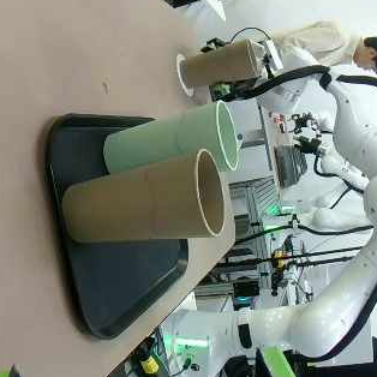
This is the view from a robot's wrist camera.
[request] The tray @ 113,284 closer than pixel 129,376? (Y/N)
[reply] Y
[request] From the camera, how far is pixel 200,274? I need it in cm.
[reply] Around 85 cm
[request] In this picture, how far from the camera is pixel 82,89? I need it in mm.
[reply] Around 531 mm
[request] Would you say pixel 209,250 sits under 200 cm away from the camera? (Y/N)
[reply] Y
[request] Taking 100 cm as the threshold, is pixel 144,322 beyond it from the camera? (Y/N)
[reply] N
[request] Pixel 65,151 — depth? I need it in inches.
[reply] Around 19 in
